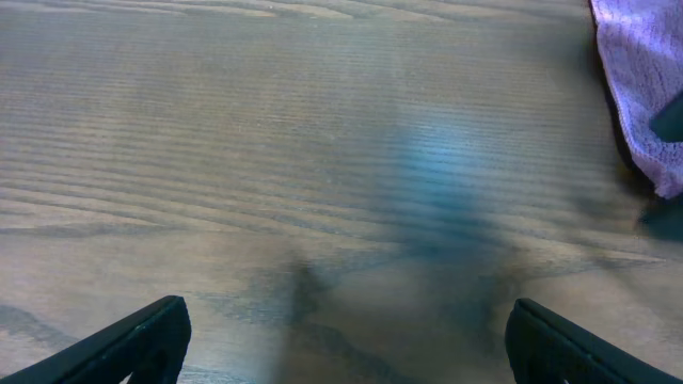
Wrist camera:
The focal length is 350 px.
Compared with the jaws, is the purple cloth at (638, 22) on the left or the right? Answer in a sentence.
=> For the purple cloth, it's right.
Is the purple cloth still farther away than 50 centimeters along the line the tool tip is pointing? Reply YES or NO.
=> NO
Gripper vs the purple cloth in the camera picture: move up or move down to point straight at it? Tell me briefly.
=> Should be up.
